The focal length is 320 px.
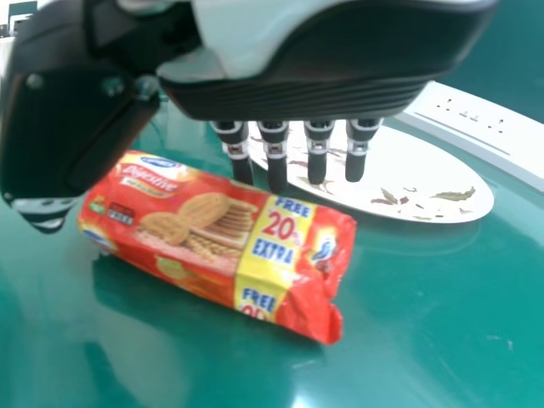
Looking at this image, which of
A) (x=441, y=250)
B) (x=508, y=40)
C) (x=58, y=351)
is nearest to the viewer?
(x=58, y=351)

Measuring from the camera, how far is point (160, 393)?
0.110m

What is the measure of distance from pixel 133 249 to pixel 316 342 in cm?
10.0

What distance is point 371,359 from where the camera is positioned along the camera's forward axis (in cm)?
14.4

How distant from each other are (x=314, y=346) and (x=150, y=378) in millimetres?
76

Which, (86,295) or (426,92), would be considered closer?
(86,295)

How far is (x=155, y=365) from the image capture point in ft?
0.397

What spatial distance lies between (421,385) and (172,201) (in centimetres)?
14.9

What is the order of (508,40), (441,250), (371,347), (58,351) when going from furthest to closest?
(508,40) > (441,250) > (371,347) > (58,351)

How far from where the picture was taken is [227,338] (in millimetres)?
142

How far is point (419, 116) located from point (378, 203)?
391 mm

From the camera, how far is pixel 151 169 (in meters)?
0.156

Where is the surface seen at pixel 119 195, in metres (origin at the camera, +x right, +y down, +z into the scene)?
(-0.085, -0.005, 0.147)

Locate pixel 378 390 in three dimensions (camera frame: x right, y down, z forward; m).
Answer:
(0.041, 0.085, 0.129)

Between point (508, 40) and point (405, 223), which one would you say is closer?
point (405, 223)

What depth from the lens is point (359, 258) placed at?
21.4cm

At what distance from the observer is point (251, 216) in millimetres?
143

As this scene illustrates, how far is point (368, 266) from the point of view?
0.208 meters

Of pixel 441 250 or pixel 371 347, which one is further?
pixel 441 250

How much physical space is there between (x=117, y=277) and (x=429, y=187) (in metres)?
0.311

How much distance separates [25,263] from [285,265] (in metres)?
0.154

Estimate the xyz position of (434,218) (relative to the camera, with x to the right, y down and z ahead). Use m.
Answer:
(0.127, 0.012, 0.265)

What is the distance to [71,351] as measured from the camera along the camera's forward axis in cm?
11.4
